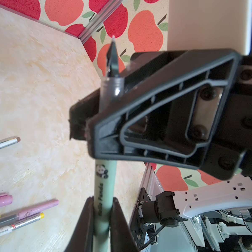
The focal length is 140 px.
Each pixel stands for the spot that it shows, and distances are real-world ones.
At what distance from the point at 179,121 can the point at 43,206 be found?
0.928ft

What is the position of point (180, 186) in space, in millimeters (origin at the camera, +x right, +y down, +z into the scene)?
(281, 302, 826)

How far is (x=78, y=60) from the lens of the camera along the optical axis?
59.5cm

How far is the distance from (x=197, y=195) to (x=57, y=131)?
0.421 meters

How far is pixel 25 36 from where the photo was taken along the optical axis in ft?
1.217

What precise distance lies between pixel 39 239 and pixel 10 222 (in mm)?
62

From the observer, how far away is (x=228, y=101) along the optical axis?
0.094 metres

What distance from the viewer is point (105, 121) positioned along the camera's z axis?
0.053 meters

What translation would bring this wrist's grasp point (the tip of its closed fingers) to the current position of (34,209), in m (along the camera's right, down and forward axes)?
(-0.145, 0.091, 0.136)

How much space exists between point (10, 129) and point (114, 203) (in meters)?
0.279

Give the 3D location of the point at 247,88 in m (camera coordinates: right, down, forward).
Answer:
(0.067, -0.020, 0.093)

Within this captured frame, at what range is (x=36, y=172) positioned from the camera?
0.263 m

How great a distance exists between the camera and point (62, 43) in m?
0.529

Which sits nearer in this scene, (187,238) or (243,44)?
(243,44)

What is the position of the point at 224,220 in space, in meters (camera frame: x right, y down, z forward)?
(0.756, 0.698, 1.283)

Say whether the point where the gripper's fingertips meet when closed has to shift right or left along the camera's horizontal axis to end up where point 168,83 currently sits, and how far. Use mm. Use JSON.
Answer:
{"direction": "right", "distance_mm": 36}

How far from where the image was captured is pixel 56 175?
0.301 meters

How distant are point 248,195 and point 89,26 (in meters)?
0.841

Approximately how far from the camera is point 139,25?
2.191 feet

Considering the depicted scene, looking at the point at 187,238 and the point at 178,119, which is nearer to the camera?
the point at 178,119

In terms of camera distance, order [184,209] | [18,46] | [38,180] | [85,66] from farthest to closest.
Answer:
[85,66] → [184,209] → [18,46] → [38,180]

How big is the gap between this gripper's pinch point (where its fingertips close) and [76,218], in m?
0.274

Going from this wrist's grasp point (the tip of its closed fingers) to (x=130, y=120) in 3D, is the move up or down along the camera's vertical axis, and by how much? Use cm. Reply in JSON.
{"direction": "up", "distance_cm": 5.1}

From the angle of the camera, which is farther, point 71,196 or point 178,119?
point 71,196

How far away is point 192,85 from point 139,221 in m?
0.537

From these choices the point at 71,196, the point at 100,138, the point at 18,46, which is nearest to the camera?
the point at 100,138

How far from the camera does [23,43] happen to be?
14.02 inches
